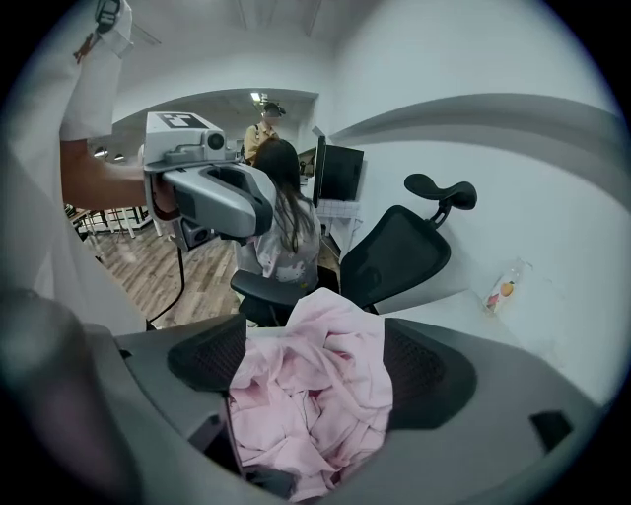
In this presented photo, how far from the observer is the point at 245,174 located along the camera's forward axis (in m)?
0.119

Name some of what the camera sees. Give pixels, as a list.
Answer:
- pink garment (315,415)

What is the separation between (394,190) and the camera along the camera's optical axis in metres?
0.922

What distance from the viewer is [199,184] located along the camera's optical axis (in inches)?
3.23

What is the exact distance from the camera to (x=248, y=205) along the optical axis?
0.085 m

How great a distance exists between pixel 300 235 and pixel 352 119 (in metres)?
1.332

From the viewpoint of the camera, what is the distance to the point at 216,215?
0.282 ft

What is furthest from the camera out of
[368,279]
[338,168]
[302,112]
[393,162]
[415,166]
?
[302,112]

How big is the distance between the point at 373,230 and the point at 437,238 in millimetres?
409

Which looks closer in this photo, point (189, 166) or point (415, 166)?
point (189, 166)

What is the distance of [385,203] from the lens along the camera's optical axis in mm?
1042

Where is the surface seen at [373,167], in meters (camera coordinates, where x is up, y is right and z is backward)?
(0.703, 0.519, -1.138)

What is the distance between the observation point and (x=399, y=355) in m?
0.062

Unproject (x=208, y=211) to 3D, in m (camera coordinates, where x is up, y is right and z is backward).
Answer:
(0.025, -0.069, -0.086)

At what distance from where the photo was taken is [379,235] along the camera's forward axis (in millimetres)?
719

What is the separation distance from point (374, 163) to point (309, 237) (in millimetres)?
1040

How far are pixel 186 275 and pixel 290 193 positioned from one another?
62.43 inches
